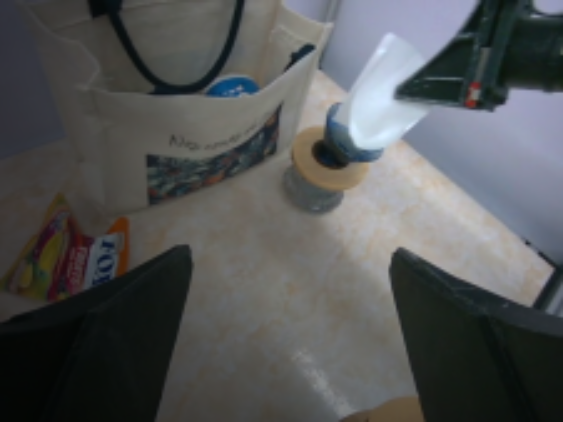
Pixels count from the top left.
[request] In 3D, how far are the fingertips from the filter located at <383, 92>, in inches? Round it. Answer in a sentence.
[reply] I estimate 11in.
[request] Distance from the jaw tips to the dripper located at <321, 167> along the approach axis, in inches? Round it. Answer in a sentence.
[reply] I'd say 11in.
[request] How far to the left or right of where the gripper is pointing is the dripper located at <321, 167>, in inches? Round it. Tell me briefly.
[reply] About 2in right.
